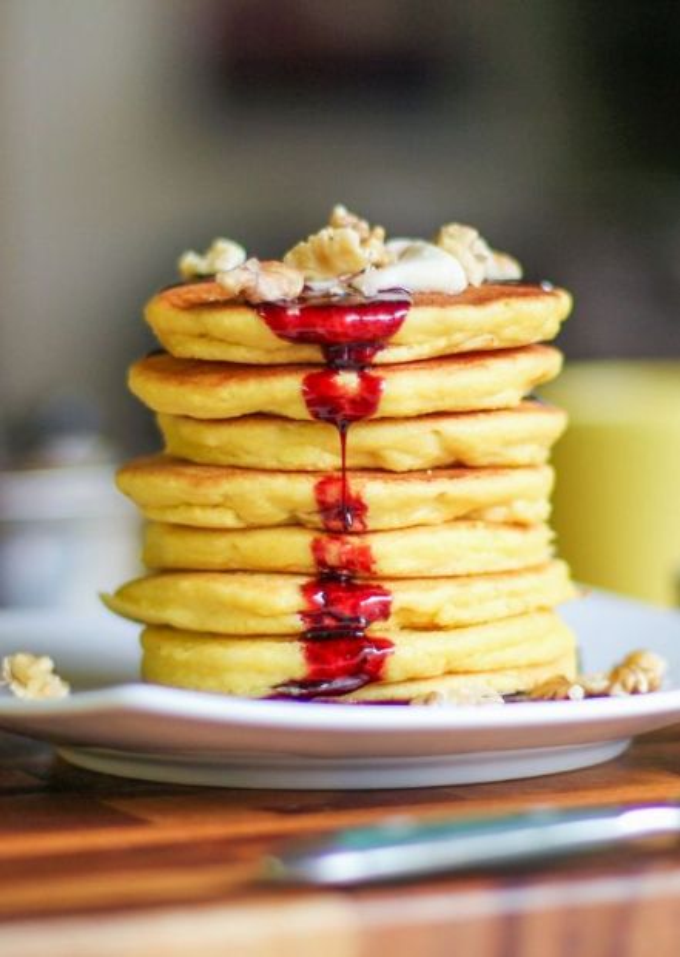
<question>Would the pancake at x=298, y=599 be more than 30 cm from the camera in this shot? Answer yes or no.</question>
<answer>Yes</answer>
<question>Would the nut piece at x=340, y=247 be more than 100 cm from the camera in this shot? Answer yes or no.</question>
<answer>No</answer>
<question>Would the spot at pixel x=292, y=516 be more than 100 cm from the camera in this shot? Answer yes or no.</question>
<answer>No</answer>
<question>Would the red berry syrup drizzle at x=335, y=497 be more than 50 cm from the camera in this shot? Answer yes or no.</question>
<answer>Yes</answer>
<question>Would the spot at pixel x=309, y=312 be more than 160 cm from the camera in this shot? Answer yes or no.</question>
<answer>No</answer>
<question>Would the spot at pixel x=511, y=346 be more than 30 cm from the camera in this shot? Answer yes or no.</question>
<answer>Yes</answer>
